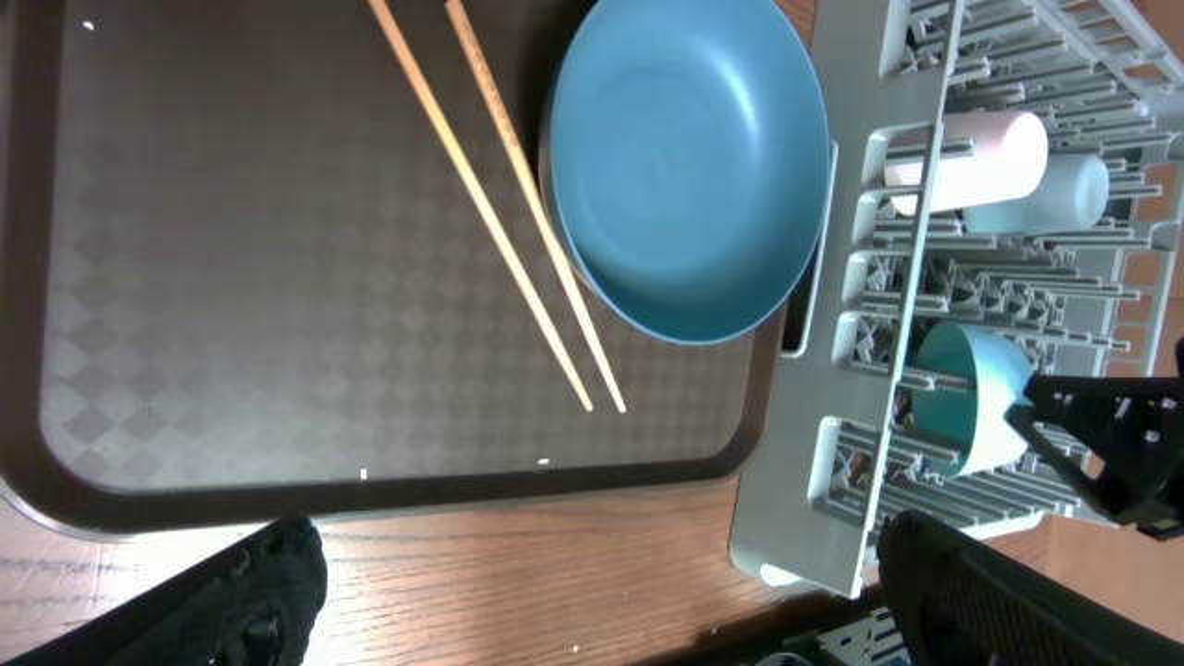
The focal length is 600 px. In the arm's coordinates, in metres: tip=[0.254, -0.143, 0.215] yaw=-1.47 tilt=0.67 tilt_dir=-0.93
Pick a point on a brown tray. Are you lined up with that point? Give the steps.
Brown tray: pixel (272, 339)
Where the gripper would land, going straight down: (322, 350)
Offset right in the image ≈ -0.020 m
Offset up in the image ≈ 0.007 m
Image right, in the arm's axes = (cos(yaw), sin(yaw)) = (cos(-1.47), sin(-1.47)) = (0.101, -0.995)
Image up, in the arm's axes = (-sin(yaw), cos(yaw)) = (0.995, 0.101)
Move = offset right × image right + offset up × image up = -0.020 × (0.101, -0.995) + 0.007 × (0.995, 0.101) = (0.005, 0.021) m
Goal = tip + move = (0.254, -0.143) + (0.005, 0.021) = (0.259, -0.122) m
Distance to move = √(0.005² + 0.021²) = 0.022 m
Lined up (within 0.02 m)? 0.022 ≥ 0.02, so no
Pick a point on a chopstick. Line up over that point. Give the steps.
Chopstick: pixel (441, 128)
Where the gripper would land, going straight down: (322, 350)
Offset right in the image ≈ 0.058 m
Offset up in the image ≈ 0.107 m
Image right, in the arm's axes = (cos(yaw), sin(yaw)) = (cos(-1.47), sin(-1.47)) = (0.101, -0.995)
Image up, in the arm's axes = (-sin(yaw), cos(yaw)) = (0.995, 0.101)
Move = offset right × image right + offset up × image up = 0.058 × (0.101, -0.995) + 0.107 × (0.995, 0.101) = (0.112, -0.047) m
Goal = tip + move = (0.254, -0.143) + (0.112, -0.047) = (0.366, -0.190) m
Distance to move = √(0.112² + (-0.047)²) = 0.121 m
Already lined up (within 0.02 m)? 0.121 ≥ 0.02, so no
